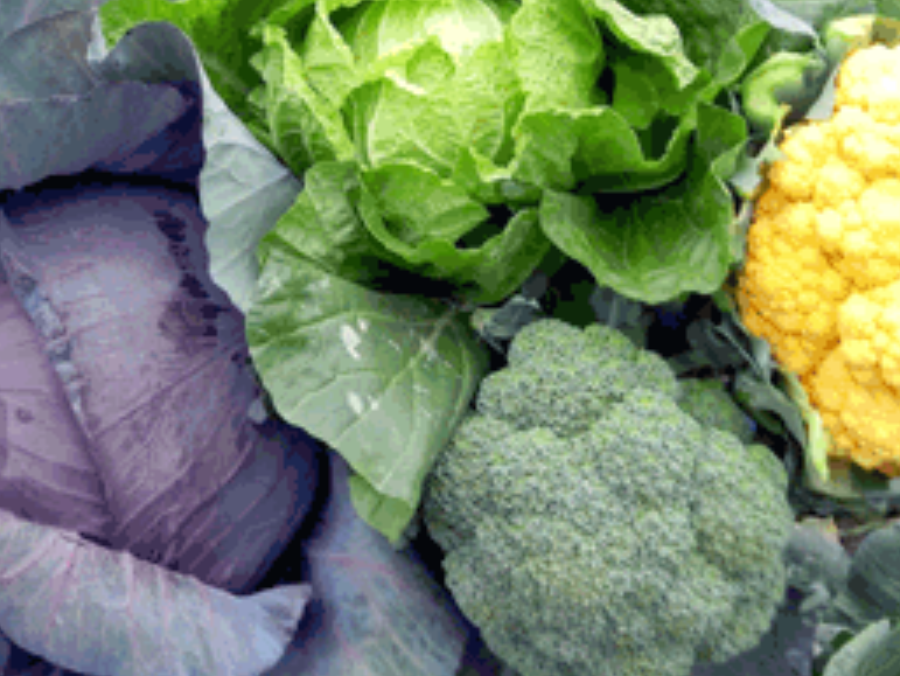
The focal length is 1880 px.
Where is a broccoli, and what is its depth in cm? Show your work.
Location: (607, 520)
Edge pixels: (481, 383), (730, 656)
Span in the image = √((730 − 481)² + (656 − 383)²) = 369 px
Actual span ≈ 13.4 cm
Depth = focal length × actual span / span in the image = 1880 × 13.4 / 369 = 68.3 cm
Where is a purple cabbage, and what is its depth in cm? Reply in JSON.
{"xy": [96, 383], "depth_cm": 75.2}
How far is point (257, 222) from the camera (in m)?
0.725
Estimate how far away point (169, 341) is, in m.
0.760
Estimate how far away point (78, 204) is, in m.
0.788
